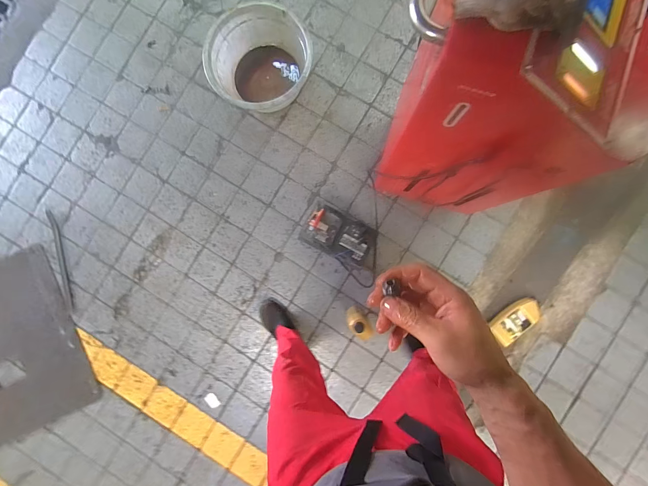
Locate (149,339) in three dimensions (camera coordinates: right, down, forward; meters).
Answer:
(-0.778, 0.430, 1.351)

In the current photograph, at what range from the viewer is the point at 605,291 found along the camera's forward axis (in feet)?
4.221

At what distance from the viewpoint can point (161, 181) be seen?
137.1 cm

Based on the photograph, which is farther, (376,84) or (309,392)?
(376,84)

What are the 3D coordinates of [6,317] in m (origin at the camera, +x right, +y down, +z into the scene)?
(-1.437, 0.339, 1.372)

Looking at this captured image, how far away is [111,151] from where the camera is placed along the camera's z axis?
138.5cm

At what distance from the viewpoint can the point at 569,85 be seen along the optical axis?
17.58 inches

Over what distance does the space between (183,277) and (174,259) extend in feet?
0.295

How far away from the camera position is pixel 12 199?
54.94 inches

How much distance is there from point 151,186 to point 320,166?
76.9cm

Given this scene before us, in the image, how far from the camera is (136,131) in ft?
4.573

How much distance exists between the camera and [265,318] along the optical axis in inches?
50.90

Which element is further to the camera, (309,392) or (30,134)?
(30,134)

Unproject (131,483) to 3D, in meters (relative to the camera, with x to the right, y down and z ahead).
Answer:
(-0.854, 1.064, 1.342)

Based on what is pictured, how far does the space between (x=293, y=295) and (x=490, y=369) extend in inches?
43.30

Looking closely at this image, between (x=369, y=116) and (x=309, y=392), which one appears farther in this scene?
(x=369, y=116)

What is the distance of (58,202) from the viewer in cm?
139.4

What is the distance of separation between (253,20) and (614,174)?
1588 mm

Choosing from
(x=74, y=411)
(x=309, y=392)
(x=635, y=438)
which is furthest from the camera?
(x=74, y=411)

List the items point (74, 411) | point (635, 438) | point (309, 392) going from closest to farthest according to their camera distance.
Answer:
point (309, 392)
point (635, 438)
point (74, 411)

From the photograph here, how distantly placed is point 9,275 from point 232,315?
1045 millimetres

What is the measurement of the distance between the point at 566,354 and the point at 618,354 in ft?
0.671

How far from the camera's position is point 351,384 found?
1.292 m
